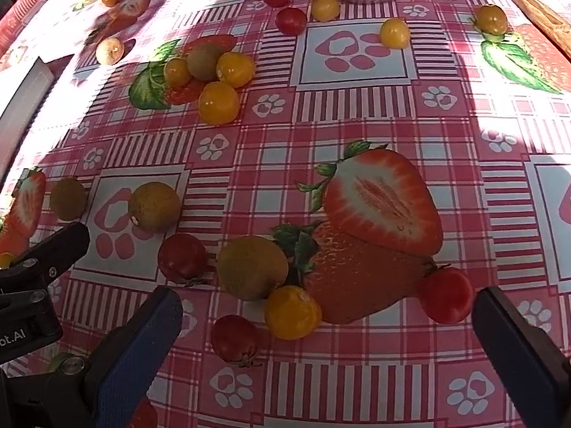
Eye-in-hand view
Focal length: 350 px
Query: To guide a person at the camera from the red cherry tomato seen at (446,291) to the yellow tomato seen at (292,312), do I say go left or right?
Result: Left
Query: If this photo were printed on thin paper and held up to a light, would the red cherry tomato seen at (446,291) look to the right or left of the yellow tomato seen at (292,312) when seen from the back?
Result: Left
